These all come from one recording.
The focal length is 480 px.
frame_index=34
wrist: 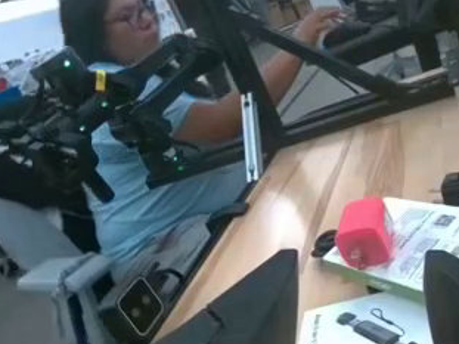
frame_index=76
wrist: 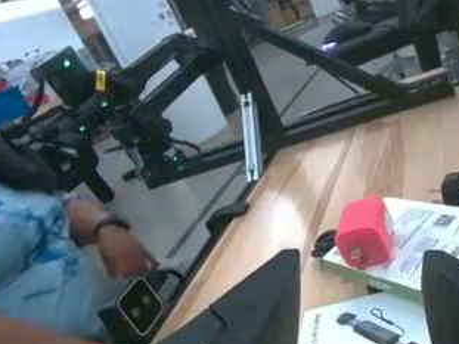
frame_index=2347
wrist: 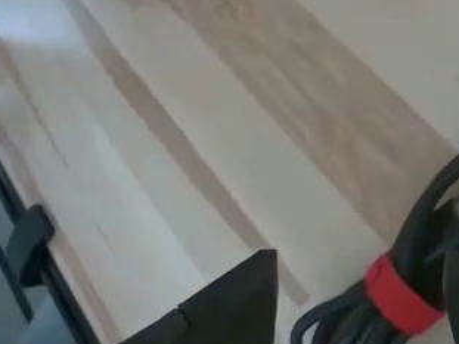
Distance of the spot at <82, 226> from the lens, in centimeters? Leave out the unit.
32.1
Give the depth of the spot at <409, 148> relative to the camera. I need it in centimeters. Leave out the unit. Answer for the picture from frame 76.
57.7
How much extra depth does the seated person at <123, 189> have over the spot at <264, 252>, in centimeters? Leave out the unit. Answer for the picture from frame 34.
46.5
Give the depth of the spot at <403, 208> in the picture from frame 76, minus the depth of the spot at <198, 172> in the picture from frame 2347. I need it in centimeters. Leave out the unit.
11.7
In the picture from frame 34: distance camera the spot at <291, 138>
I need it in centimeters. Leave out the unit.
80.7
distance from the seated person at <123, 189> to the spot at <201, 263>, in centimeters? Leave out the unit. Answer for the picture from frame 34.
45.5
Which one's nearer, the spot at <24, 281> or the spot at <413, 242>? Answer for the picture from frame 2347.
spot at <413, 242>
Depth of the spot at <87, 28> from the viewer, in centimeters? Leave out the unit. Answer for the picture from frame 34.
99.0
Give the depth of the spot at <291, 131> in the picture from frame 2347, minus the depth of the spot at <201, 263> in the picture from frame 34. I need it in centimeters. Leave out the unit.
-34.4
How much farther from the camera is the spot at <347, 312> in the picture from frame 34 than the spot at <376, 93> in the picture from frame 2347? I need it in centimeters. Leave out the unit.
14.8
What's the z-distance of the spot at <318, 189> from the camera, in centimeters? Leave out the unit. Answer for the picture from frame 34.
59.7
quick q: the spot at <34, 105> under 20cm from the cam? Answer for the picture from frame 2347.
no
